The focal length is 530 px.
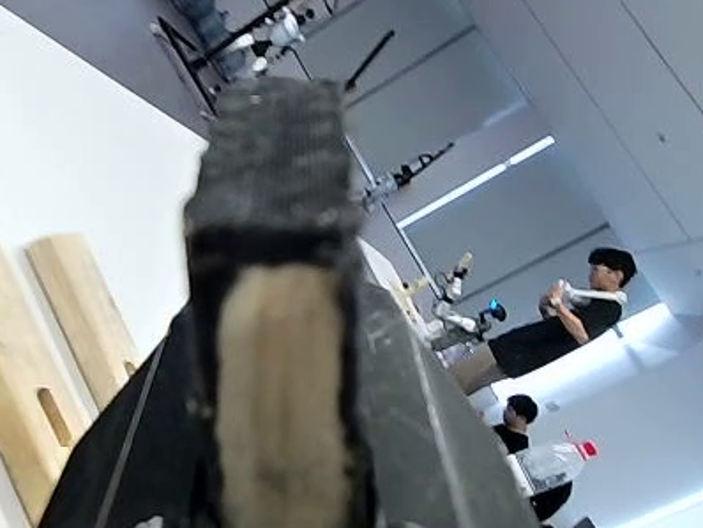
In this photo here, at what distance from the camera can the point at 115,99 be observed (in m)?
0.57

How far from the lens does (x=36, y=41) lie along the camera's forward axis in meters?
0.47

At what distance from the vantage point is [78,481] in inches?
2.26

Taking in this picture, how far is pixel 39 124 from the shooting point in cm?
40.2

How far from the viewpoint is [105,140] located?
494mm

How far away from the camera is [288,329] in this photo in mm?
52

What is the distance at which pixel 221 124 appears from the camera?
61 mm

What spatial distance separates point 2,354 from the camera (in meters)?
0.23

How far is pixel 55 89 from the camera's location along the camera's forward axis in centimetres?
45.7
